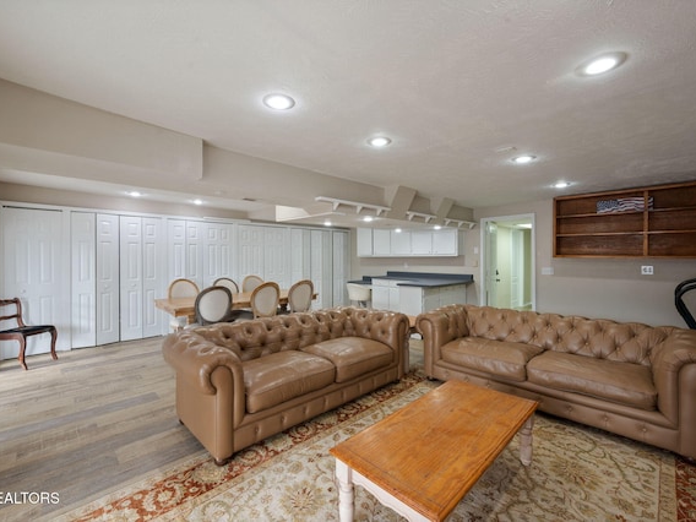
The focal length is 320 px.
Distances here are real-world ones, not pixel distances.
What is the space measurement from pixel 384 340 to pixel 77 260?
448 centimetres

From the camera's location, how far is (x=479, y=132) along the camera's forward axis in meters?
2.40

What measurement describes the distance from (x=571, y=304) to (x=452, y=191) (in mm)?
2637

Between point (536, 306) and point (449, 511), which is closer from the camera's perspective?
point (449, 511)

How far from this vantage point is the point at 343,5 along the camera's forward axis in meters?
1.16

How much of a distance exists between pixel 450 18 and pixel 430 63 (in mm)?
279

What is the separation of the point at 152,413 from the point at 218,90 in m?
2.62

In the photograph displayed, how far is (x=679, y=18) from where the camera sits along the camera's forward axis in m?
1.25

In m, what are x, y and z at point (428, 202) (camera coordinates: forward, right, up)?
(5.04, 1.25, 0.92)

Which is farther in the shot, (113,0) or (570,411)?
(570,411)

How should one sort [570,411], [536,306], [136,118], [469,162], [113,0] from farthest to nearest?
[536,306], [469,162], [570,411], [136,118], [113,0]

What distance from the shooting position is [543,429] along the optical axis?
2.50 m

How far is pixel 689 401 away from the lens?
2.07 meters

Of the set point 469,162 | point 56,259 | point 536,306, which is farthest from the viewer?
point 536,306

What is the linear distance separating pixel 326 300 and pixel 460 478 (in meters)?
6.51

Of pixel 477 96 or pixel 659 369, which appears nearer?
pixel 477 96

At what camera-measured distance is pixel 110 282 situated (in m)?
4.75

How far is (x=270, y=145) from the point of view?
262 centimetres

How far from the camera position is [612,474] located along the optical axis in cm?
199

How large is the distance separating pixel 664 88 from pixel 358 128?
5.70ft

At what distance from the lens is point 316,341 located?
327cm

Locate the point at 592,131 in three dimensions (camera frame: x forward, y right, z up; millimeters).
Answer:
(2398, 1806, 958)

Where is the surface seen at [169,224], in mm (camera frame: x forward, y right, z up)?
(5346, -3057, 618)
